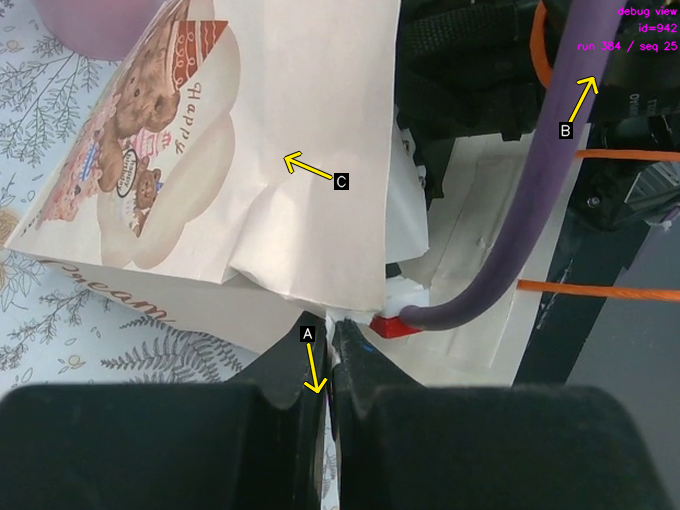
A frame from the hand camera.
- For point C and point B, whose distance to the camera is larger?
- Point C.
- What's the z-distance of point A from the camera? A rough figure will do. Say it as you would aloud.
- Three inches.
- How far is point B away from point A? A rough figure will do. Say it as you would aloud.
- Three inches.
